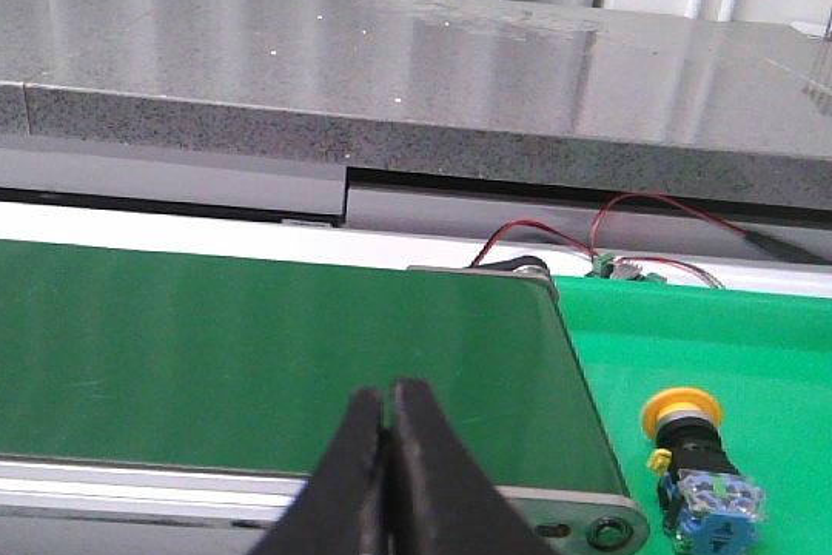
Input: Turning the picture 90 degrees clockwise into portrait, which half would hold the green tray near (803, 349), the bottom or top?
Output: bottom
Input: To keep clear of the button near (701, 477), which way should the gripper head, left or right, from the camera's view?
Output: left
